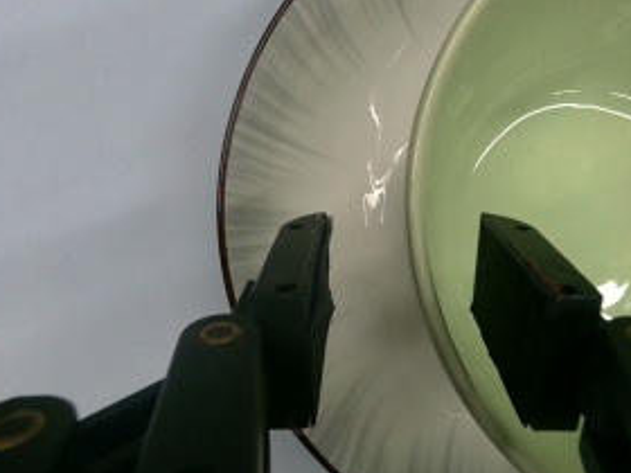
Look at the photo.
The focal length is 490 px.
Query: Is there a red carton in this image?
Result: no
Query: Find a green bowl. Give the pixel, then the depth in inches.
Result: <609, 163>, 7.2 inches
